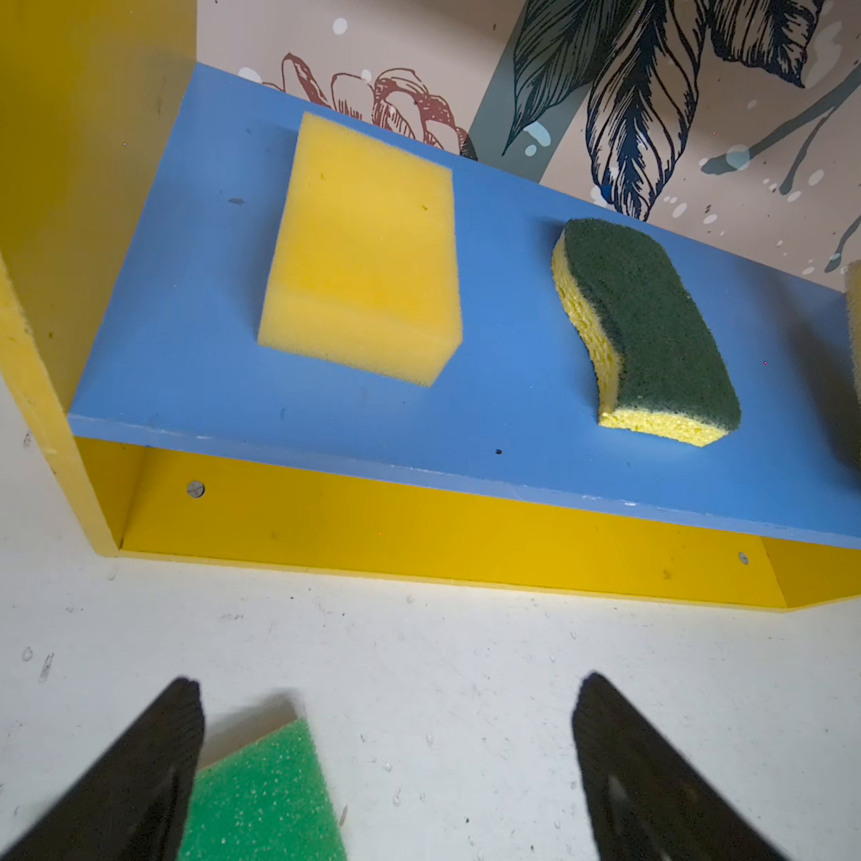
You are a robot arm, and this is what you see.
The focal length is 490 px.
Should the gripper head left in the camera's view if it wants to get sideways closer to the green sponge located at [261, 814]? yes
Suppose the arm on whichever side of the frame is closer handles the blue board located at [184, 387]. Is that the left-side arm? yes
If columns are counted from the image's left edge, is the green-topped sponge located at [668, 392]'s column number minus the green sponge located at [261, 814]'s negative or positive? positive
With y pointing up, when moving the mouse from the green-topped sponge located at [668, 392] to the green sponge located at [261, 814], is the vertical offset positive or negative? negative
